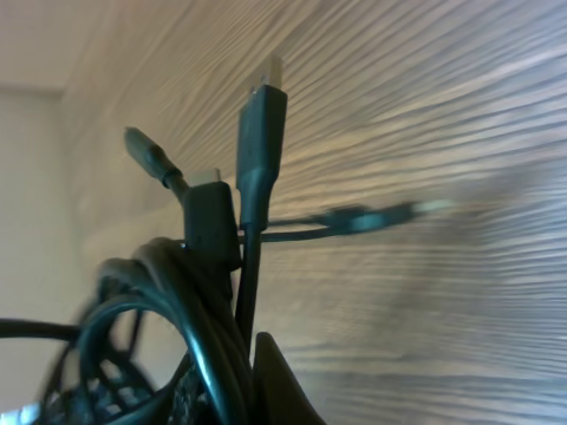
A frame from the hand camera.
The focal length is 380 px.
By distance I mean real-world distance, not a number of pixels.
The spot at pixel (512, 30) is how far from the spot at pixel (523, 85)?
0.029 m
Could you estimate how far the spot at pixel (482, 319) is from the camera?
0.232 m
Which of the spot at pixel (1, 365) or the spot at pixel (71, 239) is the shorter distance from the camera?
the spot at pixel (1, 365)
